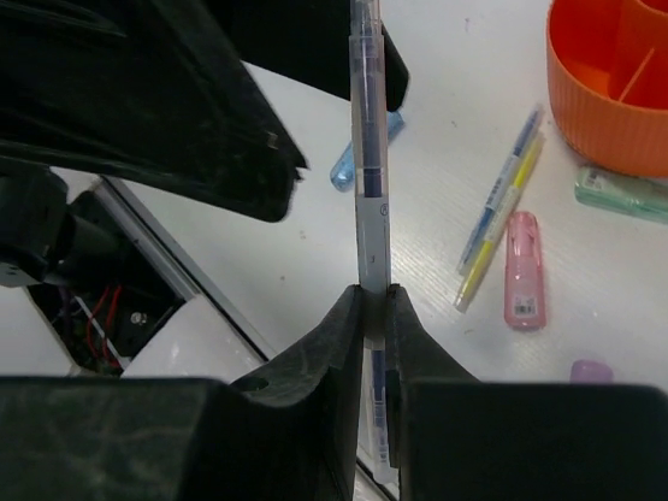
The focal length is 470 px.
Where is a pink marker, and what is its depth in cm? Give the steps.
Pixel: (522, 271)
Opposite edges: (524, 211), (524, 330)
Span in pixels = 330 - 211 = 119 px
Real span ~ 8.7 cm
Distance from the camera = focal length * real span / span in pixels = 470 * 8.7 / 119 = 34.4 cm
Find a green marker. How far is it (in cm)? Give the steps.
Pixel: (638, 196)
Opposite edges: (636, 216), (646, 178)
Span in pixels = sqrt((646 - 636)**2 + (216 - 178)**2) = 39 px
Real span ~ 2.7 cm
Distance from the camera = focal length * real span / span in pixels = 470 * 2.7 / 39 = 32.5 cm
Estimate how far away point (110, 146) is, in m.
0.08
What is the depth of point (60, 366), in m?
0.43
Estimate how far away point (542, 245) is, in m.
0.34
